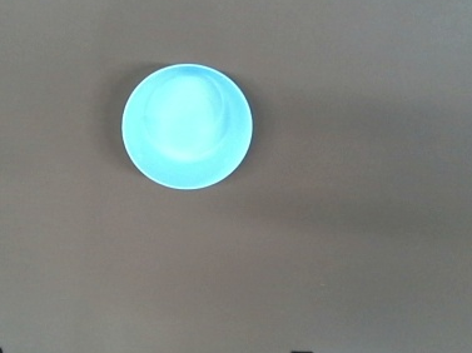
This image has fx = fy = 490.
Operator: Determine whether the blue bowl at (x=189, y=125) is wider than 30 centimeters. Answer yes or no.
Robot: no
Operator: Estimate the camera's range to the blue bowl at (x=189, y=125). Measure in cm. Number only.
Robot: 49
